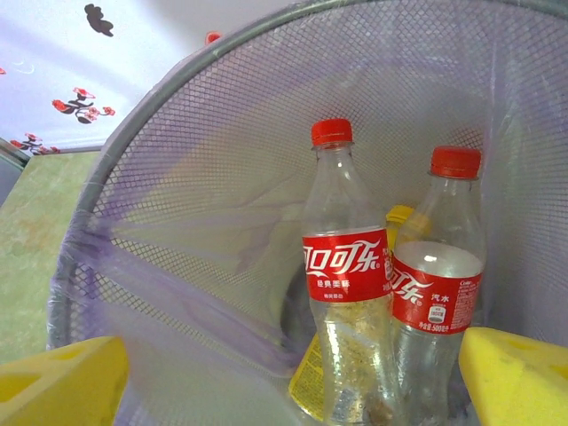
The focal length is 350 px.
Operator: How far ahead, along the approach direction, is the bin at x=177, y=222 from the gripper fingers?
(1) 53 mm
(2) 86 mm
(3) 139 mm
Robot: (3)
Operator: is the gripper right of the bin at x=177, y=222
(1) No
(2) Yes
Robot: (2)
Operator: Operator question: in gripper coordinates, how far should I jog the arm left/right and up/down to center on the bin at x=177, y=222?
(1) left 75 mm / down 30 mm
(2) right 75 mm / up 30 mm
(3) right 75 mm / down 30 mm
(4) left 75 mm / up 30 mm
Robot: (1)
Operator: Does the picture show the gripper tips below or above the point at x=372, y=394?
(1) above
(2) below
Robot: (1)
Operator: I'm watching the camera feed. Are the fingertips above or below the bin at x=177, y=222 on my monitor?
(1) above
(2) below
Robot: (2)
